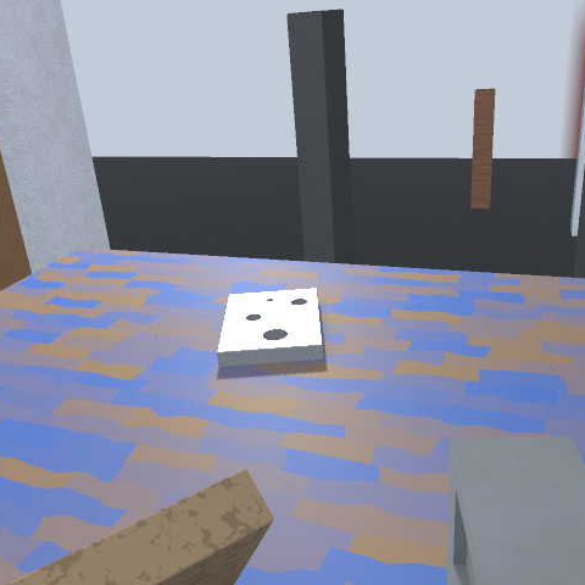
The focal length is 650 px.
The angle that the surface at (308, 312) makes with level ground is 0 degrees.
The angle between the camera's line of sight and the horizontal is 23 degrees.
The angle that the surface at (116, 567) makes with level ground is 33 degrees.
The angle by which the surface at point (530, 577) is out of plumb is 90 degrees.
